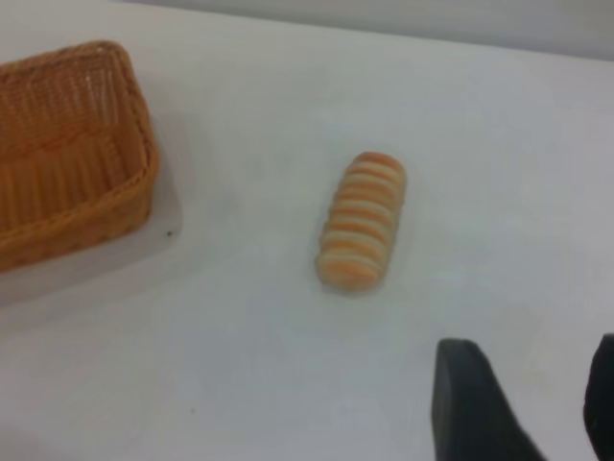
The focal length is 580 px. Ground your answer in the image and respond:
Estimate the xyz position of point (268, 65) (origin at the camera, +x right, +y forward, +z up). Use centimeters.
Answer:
(-4.0, 69.0, 20.0)

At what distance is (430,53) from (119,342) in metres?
0.477

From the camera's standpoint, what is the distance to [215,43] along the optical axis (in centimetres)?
71.3

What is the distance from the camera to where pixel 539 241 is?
545 millimetres

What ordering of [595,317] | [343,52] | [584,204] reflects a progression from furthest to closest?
[343,52] → [584,204] → [595,317]

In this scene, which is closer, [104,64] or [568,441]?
[568,441]

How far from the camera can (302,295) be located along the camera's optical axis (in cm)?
51.7

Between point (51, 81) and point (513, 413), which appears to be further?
point (51, 81)

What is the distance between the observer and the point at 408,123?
0.633m

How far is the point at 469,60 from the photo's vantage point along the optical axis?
2.255 ft

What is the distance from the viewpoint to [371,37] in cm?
71.4

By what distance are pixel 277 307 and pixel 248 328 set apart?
3.1 cm

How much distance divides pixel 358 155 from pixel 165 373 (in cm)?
26.8

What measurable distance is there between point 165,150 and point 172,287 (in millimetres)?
167

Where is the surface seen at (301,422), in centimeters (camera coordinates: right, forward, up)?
(0.0, 45.5, -14.5)

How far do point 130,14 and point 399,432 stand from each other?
0.598 m

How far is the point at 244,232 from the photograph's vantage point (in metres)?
0.556

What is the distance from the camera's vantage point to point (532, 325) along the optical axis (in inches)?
19.59

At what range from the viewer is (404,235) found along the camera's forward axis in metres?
0.551

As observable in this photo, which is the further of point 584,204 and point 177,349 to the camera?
point 584,204

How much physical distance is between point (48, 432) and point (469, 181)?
0.438 metres

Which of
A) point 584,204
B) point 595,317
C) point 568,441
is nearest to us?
point 568,441

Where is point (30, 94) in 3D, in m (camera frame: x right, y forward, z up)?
(-0.266, 0.577, 0.138)
